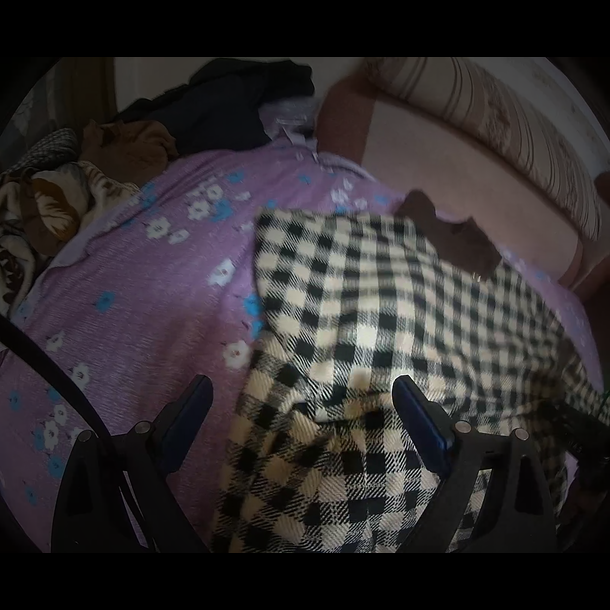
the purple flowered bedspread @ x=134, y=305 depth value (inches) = 6
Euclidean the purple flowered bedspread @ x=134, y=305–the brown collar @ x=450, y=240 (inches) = 14
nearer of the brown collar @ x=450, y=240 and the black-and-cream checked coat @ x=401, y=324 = black-and-cream checked coat
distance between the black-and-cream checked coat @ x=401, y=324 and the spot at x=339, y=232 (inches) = 4
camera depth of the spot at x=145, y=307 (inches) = 6
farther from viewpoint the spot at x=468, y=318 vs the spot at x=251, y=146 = spot at x=251, y=146
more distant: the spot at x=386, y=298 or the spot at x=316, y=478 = spot at x=386, y=298
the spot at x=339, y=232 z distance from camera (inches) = 8
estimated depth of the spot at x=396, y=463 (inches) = 4
